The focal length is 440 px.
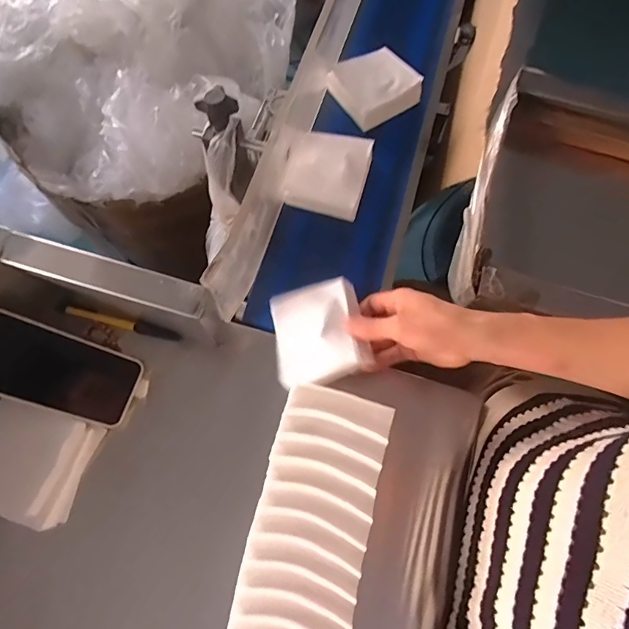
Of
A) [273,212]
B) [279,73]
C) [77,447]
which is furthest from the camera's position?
[279,73]

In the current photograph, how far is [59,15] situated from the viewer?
798 millimetres

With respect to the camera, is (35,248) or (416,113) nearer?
(35,248)

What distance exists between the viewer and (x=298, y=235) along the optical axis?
56.8 centimetres

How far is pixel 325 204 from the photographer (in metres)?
0.54

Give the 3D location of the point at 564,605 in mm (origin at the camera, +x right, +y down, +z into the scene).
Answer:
(141, 164, 250)

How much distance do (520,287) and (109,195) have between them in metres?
0.74

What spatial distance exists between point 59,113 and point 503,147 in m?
0.85

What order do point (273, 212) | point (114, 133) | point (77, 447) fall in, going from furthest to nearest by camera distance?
point (114, 133), point (273, 212), point (77, 447)

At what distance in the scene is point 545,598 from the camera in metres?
0.27

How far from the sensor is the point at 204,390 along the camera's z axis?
55.2cm

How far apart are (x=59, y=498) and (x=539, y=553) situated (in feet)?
1.39

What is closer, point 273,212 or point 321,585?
point 321,585

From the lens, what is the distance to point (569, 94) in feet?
1.75

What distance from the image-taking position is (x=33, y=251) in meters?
0.42

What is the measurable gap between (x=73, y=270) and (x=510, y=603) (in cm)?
45.1

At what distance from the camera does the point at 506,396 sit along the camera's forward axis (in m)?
0.49

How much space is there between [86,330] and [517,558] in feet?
1.54

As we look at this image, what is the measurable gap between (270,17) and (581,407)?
0.95 metres

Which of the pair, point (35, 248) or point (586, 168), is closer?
point (35, 248)

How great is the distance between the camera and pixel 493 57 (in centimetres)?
62.0

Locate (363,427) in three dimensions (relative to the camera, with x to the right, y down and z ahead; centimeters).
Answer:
(4.3, 9.9, 38.8)

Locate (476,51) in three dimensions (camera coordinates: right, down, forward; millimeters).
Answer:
(246, -399, 671)
